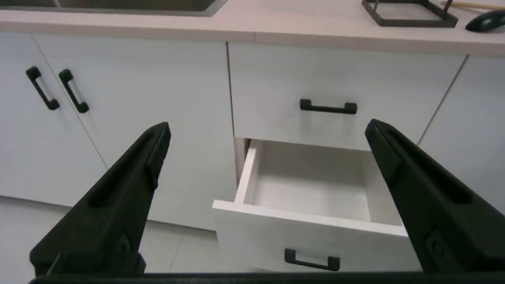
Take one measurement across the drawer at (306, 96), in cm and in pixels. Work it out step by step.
True span ≈ 36.7 cm
Endpoints: (232, 92), (439, 104)
Span in the image = √((439 − 232)² + (104 − 92)²) = 207 px
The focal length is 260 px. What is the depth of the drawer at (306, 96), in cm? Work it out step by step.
Depth = focal length × true span ÷ span in the image = 260 × 36.7 ÷ 207 = 46.1 cm
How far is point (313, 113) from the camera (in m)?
0.498
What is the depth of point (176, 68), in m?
0.481
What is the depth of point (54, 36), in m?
0.483
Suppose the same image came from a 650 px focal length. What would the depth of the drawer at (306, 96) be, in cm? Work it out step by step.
Depth = focal length × true span ÷ span in the image = 650 × 36.7 ÷ 207 = 115.2 cm
